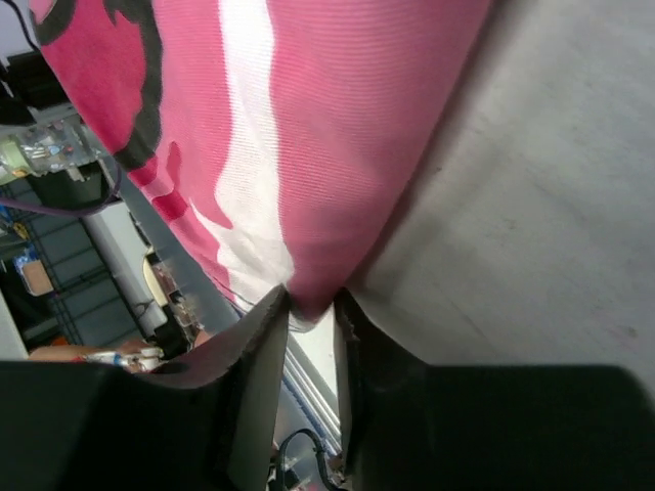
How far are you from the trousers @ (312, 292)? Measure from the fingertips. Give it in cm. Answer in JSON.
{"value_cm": 2.1}
